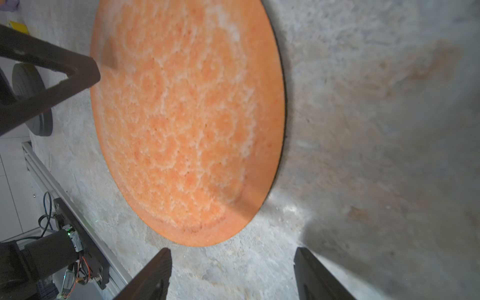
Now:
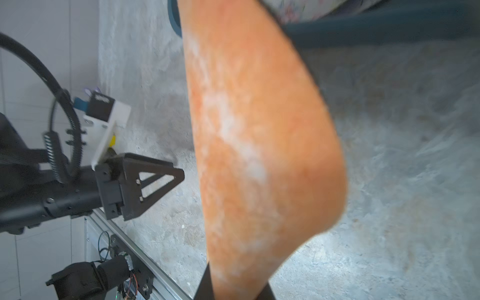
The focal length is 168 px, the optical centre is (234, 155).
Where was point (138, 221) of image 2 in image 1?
[83, 189]
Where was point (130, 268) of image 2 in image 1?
[78, 249]
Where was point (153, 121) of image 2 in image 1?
[80, 8]
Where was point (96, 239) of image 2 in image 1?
[43, 198]
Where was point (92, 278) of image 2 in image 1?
[5, 267]
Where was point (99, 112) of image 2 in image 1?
moved
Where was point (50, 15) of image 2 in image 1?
out of view
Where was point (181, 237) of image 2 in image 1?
[142, 231]
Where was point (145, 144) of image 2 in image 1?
hidden
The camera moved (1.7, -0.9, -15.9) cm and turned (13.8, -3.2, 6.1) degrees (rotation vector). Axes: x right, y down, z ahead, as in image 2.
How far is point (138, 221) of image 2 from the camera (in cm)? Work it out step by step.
Same point in image 1: (83, 189)
Lens distortion: small
Without the rotation = (83, 189) rotated by (-13.8, 3.2, -6.1) degrees = (93, 248)
Disparity in x = 93 - 138 = -45 px
Pixels from centre = 93 - 234 = -141 px
Depth = (focal length * move right - pixels from centre * move ahead) / disparity = (168 * 1.7 - (-141) * (-15.9)) / (-45) = (285.6 - 2241.9) / (-45) = -1956.3 / (-45) = 43.5 cm
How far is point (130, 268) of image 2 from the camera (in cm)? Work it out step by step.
Same point in image 1: (78, 249)
Lens distortion: small, but non-square pixels can throw off triangulation
Estimated depth ≈ 43.6 cm
